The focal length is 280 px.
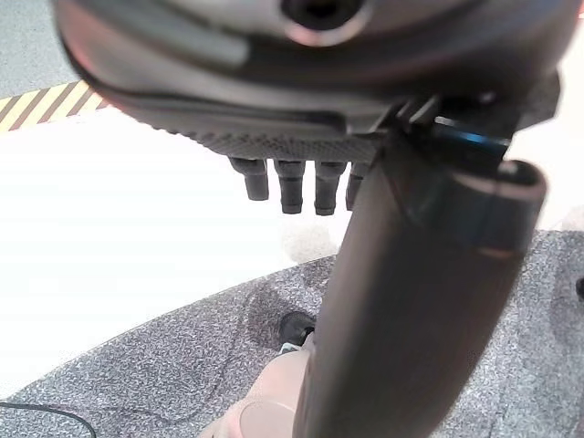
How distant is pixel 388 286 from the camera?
2.38 inches

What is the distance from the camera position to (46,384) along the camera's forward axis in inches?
18.55

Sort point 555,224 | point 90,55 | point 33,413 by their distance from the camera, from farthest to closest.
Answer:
point 555,224
point 33,413
point 90,55

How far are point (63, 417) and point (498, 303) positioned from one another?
673mm

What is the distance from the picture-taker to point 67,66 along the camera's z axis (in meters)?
0.587

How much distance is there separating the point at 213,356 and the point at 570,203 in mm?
757

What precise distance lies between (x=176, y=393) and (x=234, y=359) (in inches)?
4.29

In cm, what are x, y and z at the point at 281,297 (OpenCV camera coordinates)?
(-4.2, 12.2, 50.7)

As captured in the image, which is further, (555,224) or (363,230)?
(555,224)

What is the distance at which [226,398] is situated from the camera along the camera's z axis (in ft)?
1.563

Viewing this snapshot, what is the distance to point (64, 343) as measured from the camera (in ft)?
1.593

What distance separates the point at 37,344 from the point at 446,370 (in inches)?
26.57

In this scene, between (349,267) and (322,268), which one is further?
(322,268)

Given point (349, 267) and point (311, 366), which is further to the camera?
point (311, 366)

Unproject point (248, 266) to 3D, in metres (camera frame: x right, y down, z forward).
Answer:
(-0.104, 0.066, 0.516)

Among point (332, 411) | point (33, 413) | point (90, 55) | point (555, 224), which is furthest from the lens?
point (555, 224)

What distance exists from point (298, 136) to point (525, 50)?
46 mm

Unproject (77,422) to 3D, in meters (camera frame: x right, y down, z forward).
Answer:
(-0.382, 0.320, 0.462)

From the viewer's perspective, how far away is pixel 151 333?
49.2 cm

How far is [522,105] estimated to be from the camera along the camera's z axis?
0.187ft

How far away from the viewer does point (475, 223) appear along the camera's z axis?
5.0cm

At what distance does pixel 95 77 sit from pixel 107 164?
606 mm

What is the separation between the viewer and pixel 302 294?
1.669ft
